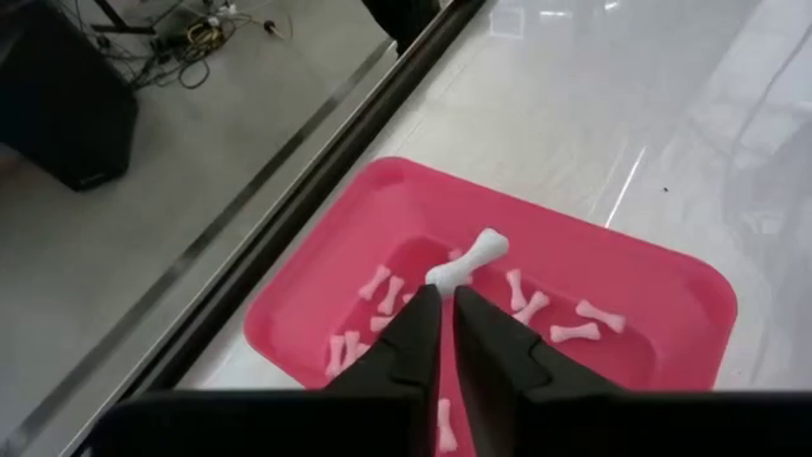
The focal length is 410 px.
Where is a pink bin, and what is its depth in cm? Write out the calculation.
Location: (660, 323)
Edges: (278, 271), (721, 274)
Size in pixels = sqrt((721 - 278)^2 + (274 - 271)^2) = 443 px
Physical size ≈ 19.4 cm
Depth = focal length * physical size / size in pixels = 410 * 19.4 / 443 = 18.0 cm
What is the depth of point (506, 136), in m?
0.31
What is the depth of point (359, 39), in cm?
203.8
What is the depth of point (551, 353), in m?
0.07
